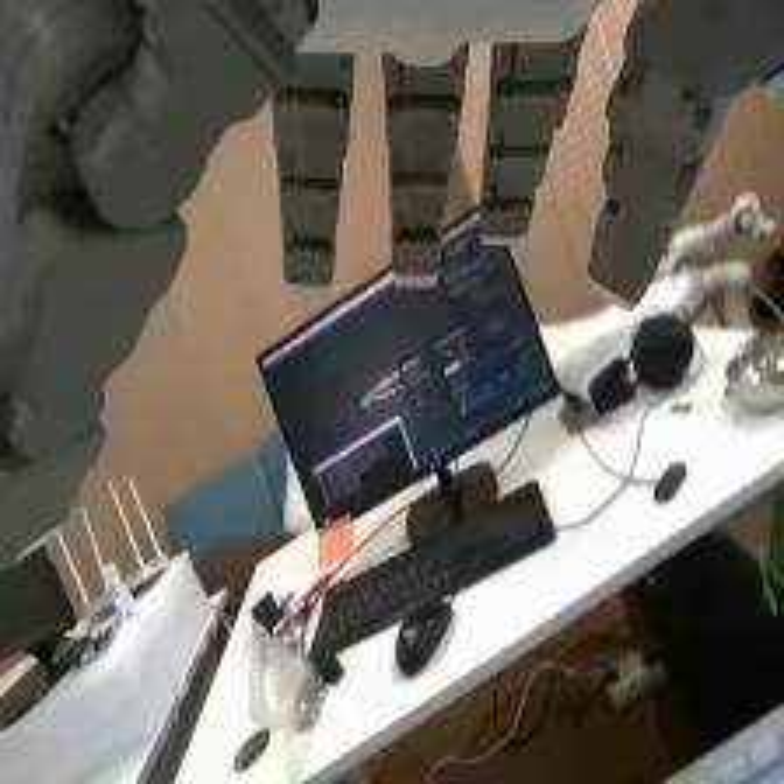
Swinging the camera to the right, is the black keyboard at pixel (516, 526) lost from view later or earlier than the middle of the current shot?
Later.
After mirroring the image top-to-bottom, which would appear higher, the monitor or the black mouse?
The black mouse.
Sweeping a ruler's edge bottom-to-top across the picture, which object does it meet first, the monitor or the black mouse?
The black mouse.
